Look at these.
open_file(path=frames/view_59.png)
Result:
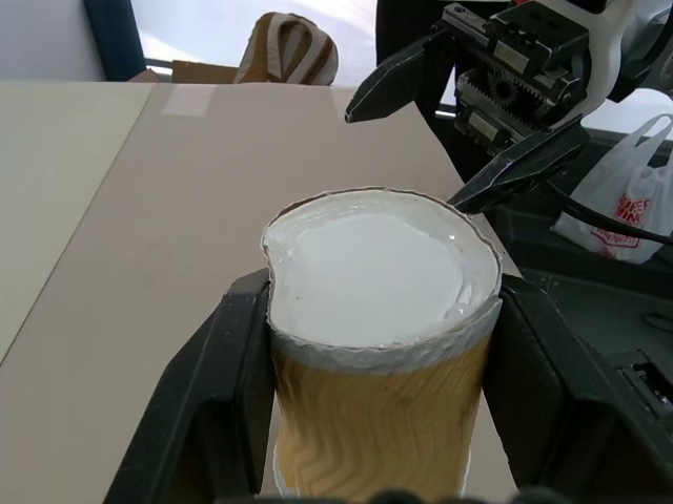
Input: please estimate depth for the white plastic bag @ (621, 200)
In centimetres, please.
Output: 102.1 cm.
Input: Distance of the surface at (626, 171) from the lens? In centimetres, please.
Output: 101.1 cm.
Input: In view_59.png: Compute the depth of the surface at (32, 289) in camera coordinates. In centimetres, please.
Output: 30.2 cm.
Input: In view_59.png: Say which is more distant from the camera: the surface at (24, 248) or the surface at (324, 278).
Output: The surface at (24, 248).
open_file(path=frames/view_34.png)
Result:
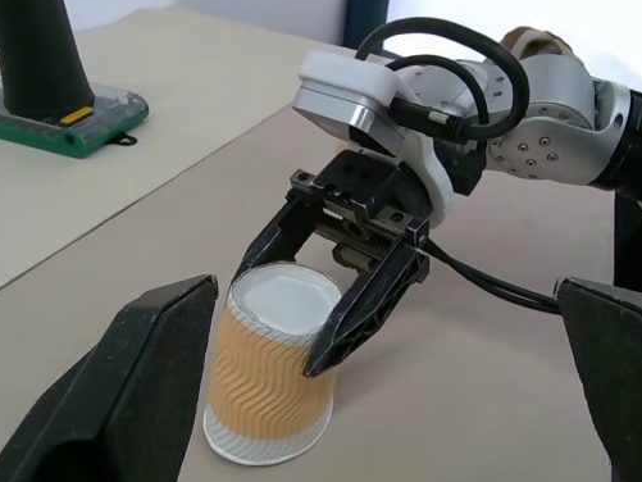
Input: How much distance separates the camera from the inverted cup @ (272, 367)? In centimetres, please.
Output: 22.1 cm.
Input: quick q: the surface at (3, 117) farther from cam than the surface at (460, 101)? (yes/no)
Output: Yes.
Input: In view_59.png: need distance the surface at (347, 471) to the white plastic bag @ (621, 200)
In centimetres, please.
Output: 119.1 cm.
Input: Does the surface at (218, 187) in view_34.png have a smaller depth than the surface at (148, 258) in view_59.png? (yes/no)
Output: No.
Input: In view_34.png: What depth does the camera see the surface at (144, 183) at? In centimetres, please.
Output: 45.9 cm.
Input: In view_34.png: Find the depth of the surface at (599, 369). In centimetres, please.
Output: 8.4 cm.
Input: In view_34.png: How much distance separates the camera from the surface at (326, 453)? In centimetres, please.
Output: 26.0 cm.
